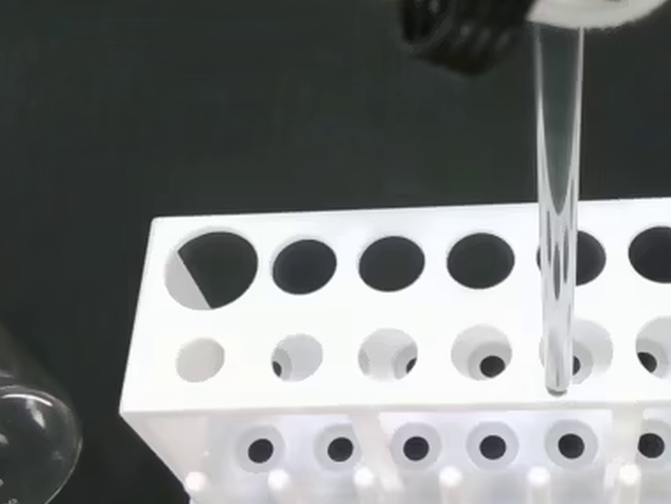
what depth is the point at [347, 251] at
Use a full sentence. The distance between the lens and the point at [347, 251] is 35 centimeters.
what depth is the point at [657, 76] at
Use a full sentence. The distance between the lens and the point at [657, 76] is 47 centimeters.
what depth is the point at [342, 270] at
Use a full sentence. The distance between the lens and the point at [342, 270] is 34 centimeters.
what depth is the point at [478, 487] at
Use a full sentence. The distance between the lens and the point at [478, 487] is 39 centimeters.
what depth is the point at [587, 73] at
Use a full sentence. The distance between the lens and the point at [587, 73] is 48 centimeters.
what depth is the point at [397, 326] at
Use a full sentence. The distance between the lens and the point at [397, 326] is 33 centimeters.
